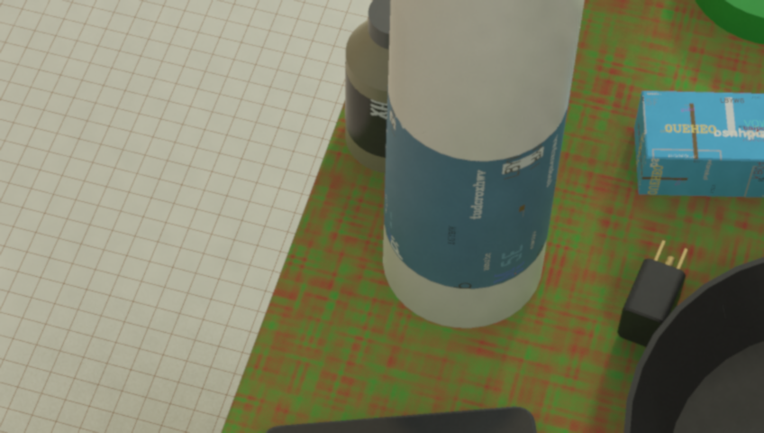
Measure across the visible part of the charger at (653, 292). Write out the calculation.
Actual size ~ 2.4 cm
Edge pixels: (633, 284), (676, 303)
Size in the image = sqrt((676 - 633)**2 + (303 - 284)**2) = 47 px
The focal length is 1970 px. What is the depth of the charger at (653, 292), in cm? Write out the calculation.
Depth = focal length * actual size / size in the image = 1970 * 2.4 / 47 = 100.6 cm
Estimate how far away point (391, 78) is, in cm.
93.0
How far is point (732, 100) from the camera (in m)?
1.10
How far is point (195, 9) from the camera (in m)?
2.30
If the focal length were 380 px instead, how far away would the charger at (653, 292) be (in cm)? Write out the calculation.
Depth = focal length * actual size / size in the image = 380 * 2.4 / 47 = 19.4 cm
